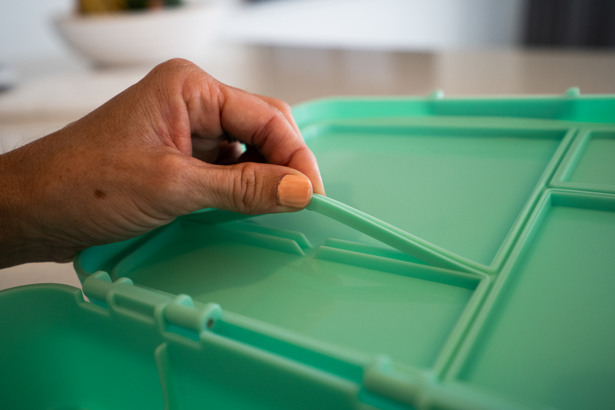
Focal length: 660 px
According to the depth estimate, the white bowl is 0.99 metres from the camera.
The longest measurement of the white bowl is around 0.23 metres.
